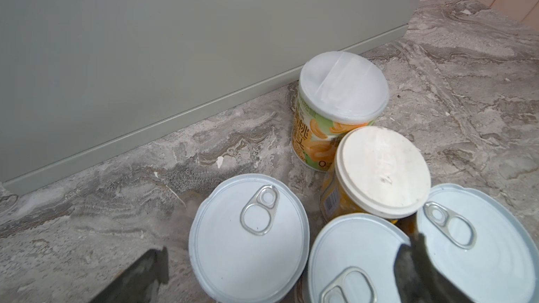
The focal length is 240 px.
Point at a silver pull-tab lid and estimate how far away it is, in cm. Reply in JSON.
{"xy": [266, 197], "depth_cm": 16.4}
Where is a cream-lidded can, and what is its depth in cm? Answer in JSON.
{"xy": [343, 88], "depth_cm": 19.3}
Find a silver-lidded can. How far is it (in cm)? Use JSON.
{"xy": [250, 229], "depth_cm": 15.1}
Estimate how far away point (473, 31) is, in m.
0.430
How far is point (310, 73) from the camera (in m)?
0.202
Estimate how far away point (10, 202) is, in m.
0.211
